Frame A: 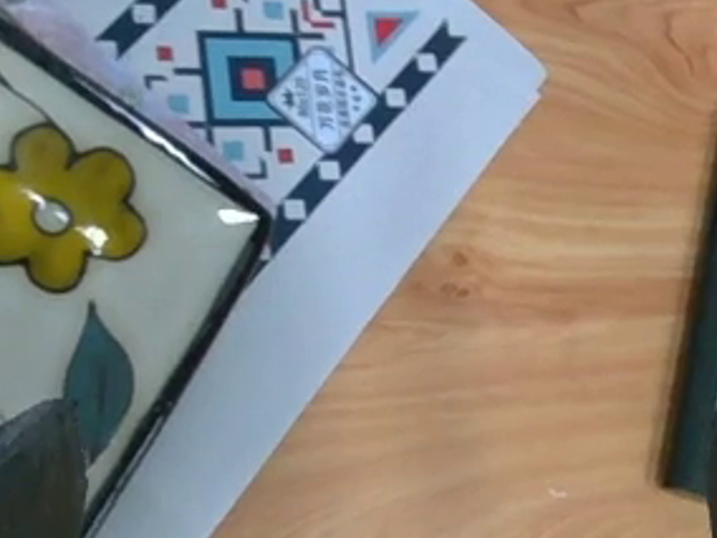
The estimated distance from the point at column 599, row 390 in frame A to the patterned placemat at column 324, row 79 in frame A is 14.3 cm.
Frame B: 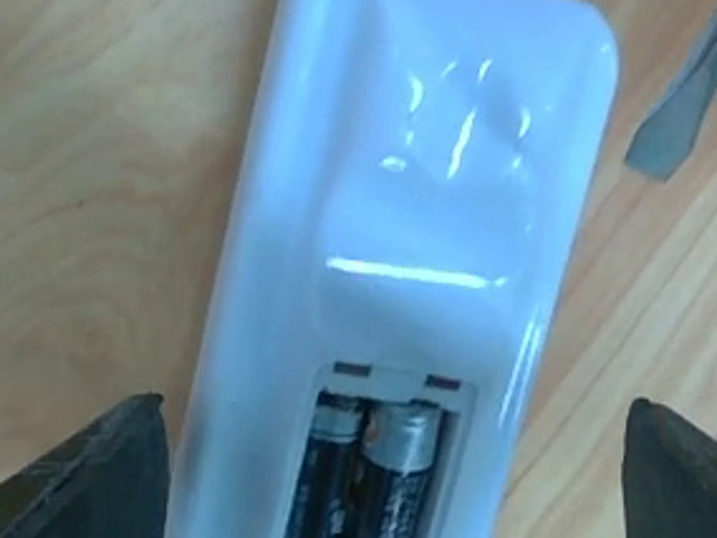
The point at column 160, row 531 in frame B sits 14.6 cm from the camera.
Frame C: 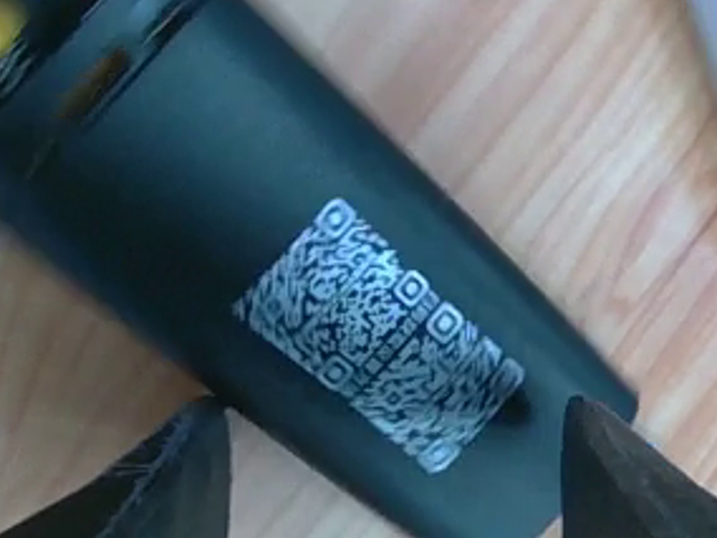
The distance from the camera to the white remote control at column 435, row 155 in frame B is 14.5 cm.
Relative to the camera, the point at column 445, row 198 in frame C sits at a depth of 14.3 cm.
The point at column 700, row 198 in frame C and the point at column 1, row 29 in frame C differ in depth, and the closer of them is the point at column 1, row 29 in frame C.
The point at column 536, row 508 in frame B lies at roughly 18.6 cm from the camera.
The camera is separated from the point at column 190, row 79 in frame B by 15.5 cm.
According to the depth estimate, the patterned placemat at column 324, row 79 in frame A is 37.0 cm from the camera.
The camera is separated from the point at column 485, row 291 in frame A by 37.2 cm.
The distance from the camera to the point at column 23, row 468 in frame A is 12.5 cm.
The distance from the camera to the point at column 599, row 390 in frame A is 37.6 cm.
